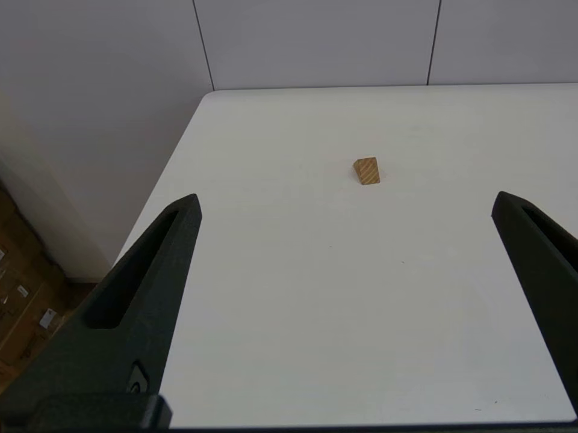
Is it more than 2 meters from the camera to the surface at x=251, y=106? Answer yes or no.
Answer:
No.
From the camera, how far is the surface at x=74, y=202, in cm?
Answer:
102.6 centimeters.
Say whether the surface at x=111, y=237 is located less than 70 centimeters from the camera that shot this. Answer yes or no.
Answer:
No.
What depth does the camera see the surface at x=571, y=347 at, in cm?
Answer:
7.9 centimeters.
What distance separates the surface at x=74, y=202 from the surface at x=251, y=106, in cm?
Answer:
60.3 centimeters.
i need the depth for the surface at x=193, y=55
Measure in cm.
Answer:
72.0 centimeters.
